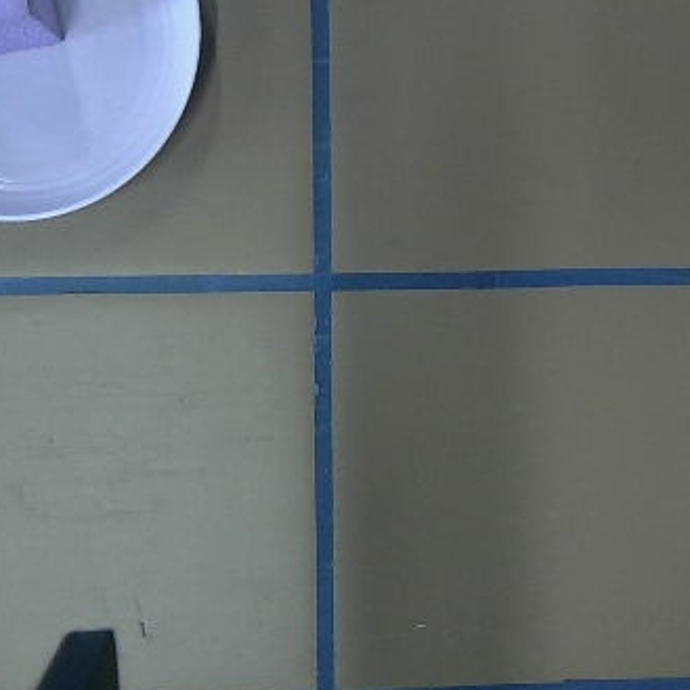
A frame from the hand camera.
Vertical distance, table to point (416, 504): 0 cm
